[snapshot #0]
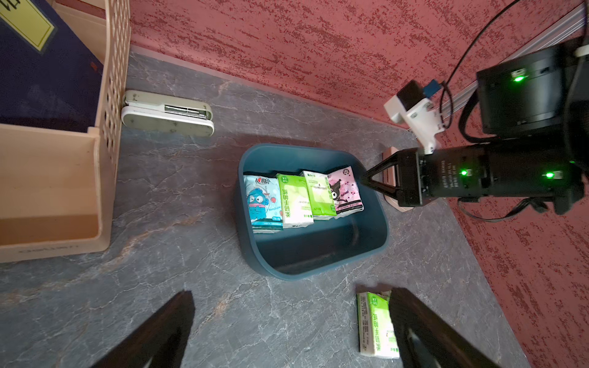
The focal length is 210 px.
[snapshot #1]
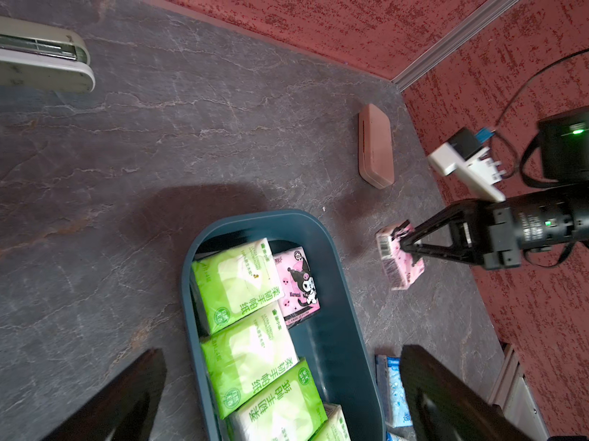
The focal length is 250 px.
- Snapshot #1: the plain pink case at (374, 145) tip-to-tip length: 16.8 centimetres
